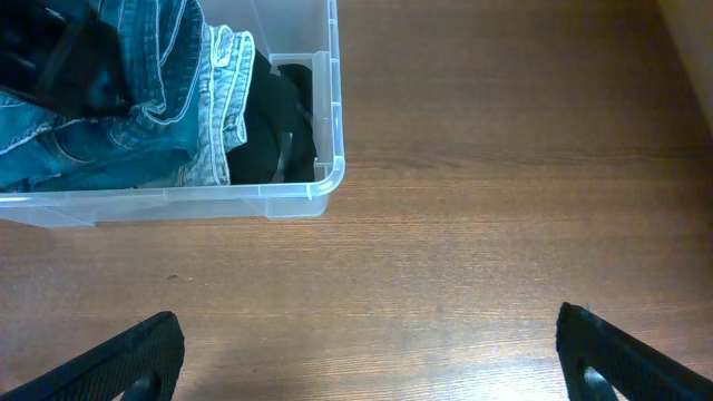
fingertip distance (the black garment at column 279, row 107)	335 millimetres
